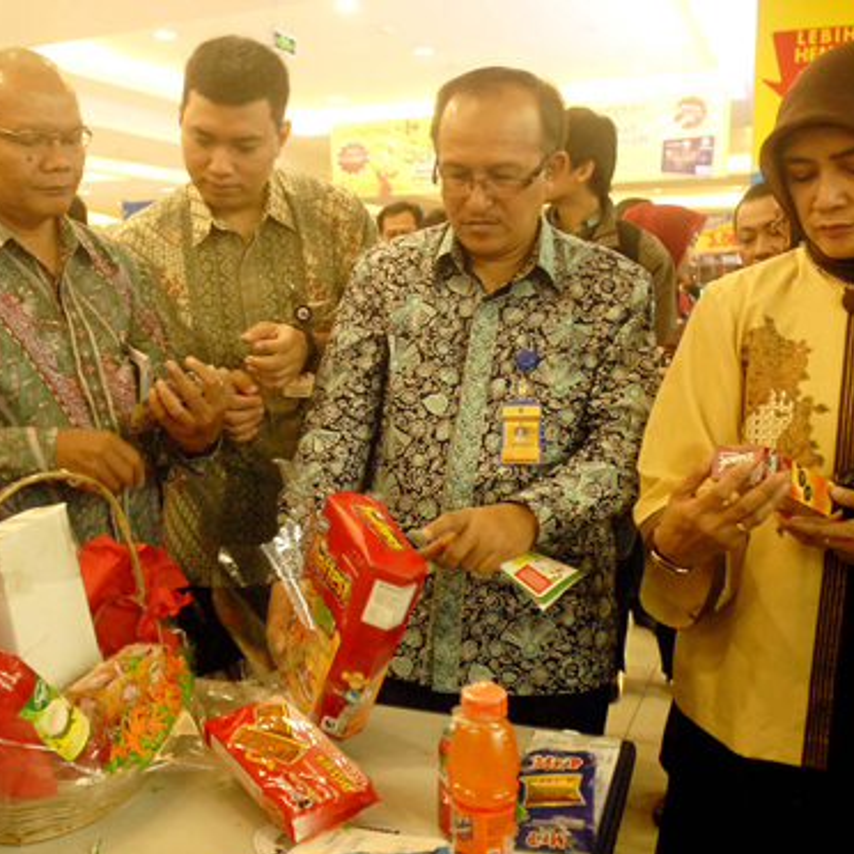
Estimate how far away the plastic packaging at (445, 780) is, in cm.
116.5
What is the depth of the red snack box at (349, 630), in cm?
129.7
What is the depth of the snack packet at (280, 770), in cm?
124.1
